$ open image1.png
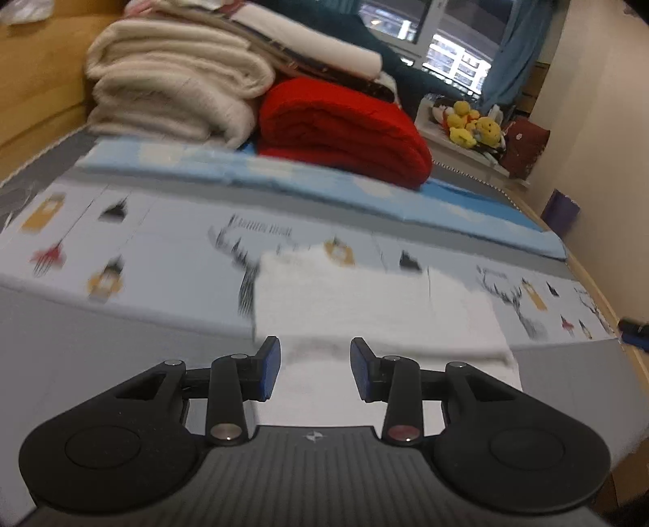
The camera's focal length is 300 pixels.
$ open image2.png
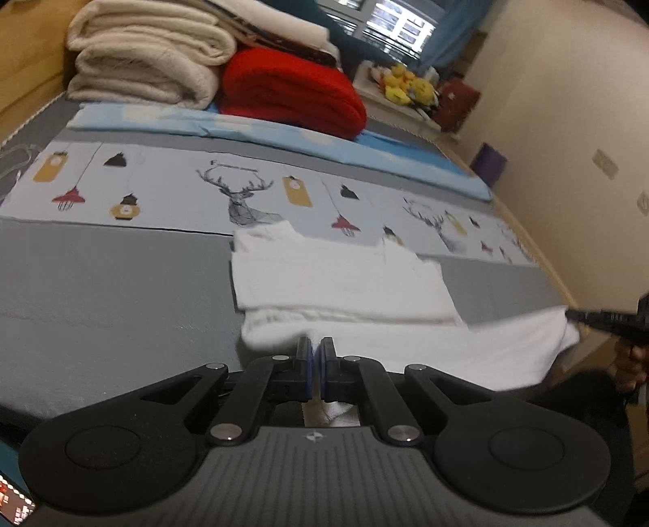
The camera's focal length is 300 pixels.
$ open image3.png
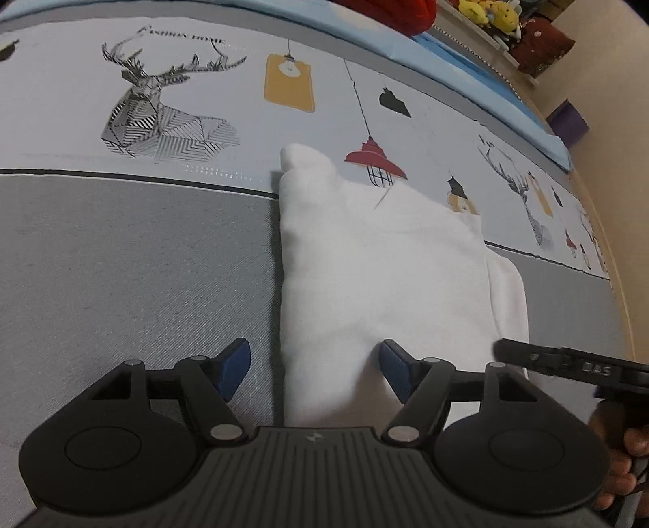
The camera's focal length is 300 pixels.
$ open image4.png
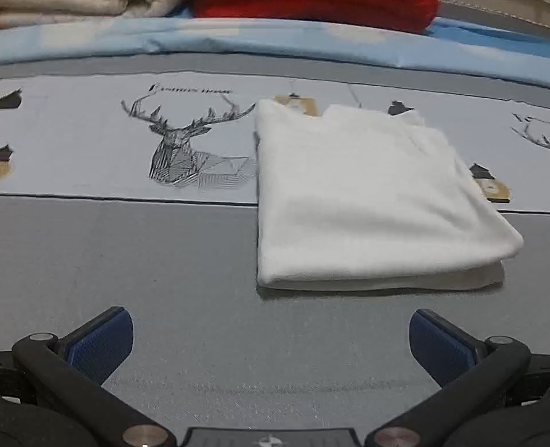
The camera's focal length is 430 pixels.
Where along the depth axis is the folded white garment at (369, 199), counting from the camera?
0.374 m

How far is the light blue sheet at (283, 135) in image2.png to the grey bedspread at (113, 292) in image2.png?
0.743 m

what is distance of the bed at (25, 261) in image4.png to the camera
0.343 m

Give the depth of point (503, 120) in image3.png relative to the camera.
0.638 m

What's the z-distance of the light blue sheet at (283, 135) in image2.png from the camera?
0.915 m

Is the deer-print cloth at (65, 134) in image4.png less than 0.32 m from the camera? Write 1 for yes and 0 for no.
0

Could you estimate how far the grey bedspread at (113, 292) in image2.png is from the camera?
0.376 m

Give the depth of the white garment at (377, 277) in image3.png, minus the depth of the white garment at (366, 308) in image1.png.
-0.281 m

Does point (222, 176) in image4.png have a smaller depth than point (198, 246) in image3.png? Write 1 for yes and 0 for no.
0

